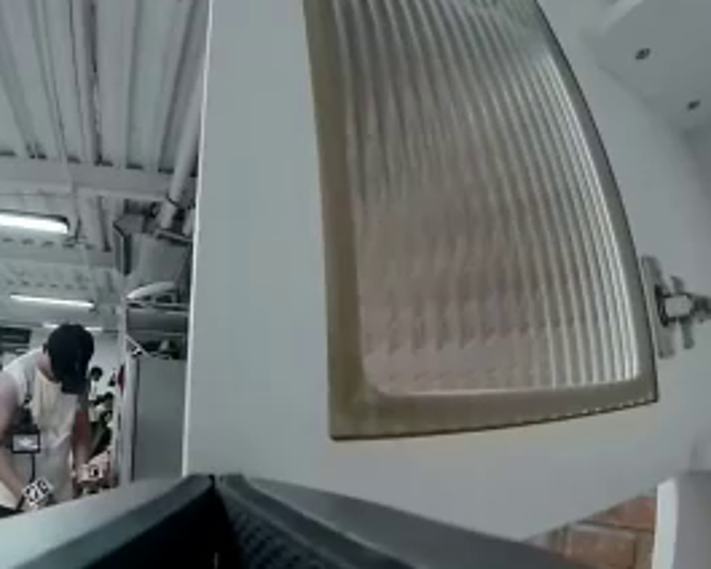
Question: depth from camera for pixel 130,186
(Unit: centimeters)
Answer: Approx. 251.8 cm

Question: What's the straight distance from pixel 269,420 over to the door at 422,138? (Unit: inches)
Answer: Approx. 5.6 in

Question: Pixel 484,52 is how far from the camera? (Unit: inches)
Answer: Approx. 9.5 in

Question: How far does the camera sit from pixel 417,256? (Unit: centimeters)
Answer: Approx. 17.0 cm

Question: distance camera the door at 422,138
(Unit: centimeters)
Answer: Approx. 19.3 cm

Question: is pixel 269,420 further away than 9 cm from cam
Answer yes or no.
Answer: Yes

